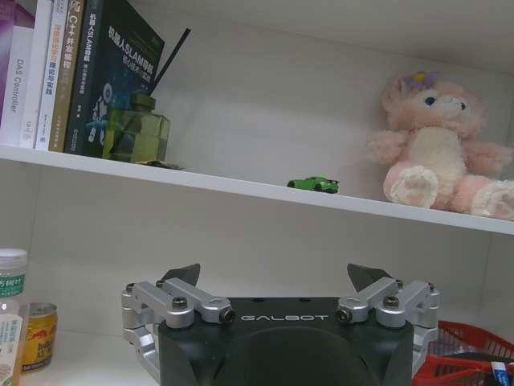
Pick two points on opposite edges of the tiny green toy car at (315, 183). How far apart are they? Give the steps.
Actual size ~ 7.4 cm
Edge pixels: (291, 180), (338, 187)
Size in the image = sqrt((338 - 291)**2 + (187 - 180)**2) = 48 px
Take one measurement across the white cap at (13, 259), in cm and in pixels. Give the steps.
Actual size ~ 2.7 cm
Edge pixels: (13, 248), (13, 268)
Size in the image = 268 - 248 = 20 px
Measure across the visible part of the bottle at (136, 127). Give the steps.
Actual size ~ 9.7 cm
Edge pixels: (107, 124), (169, 132)
Size in the image = sqrt((169 - 107)**2 + (132 - 124)**2) = 63 px
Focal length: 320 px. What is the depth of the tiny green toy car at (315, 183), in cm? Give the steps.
Depth = focal length * actual size / size in the image = 320 * 7.4 / 48 = 49.3 cm
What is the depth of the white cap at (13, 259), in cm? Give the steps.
Depth = focal length * actual size / size in the image = 320 * 2.7 / 20 = 43.2 cm
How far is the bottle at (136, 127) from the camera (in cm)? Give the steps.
Depth = focal length * actual size / size in the image = 320 * 9.7 / 63 = 49.3 cm
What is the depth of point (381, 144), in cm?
56.1
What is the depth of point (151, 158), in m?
0.514
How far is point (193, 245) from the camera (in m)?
0.650
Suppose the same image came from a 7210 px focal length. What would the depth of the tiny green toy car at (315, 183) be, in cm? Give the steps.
Depth = focal length * actual size / size in the image = 7210 * 7.4 / 48 = 1111.5 cm
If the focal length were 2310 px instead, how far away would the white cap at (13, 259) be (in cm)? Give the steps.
Depth = focal length * actual size / size in the image = 2310 * 2.7 / 20 = 311.9 cm
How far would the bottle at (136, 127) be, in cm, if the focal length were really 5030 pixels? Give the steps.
Depth = focal length * actual size / size in the image = 5030 * 9.7 / 63 = 774.5 cm
